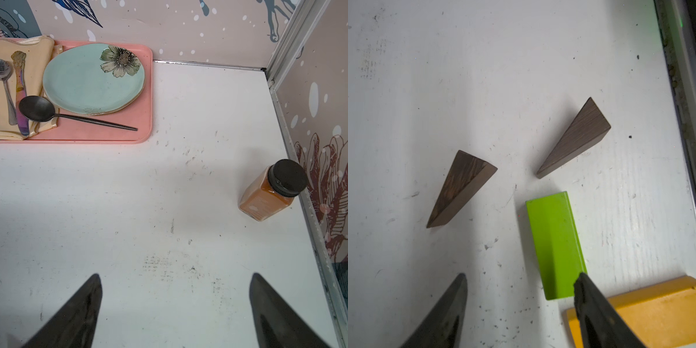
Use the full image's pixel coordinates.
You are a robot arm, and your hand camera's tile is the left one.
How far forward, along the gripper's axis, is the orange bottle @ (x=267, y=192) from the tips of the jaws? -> 15.0 centimeters
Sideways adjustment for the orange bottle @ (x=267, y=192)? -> 11.3 centimeters right
